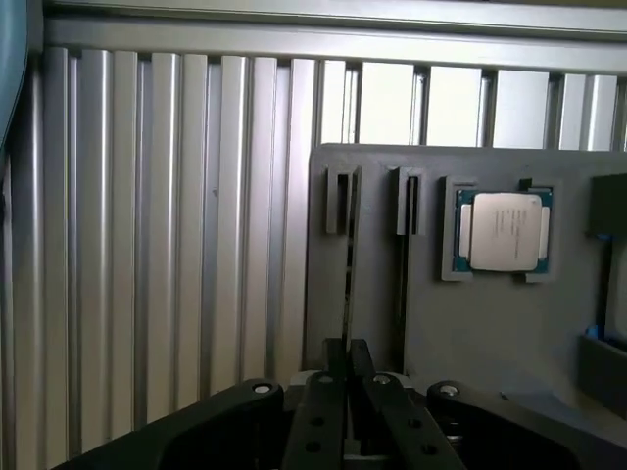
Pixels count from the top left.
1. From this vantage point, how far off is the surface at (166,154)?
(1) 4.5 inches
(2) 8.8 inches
2
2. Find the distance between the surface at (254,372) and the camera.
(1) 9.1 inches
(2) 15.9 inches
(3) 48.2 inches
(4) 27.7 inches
1
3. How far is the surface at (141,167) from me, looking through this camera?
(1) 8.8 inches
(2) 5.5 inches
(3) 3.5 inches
1
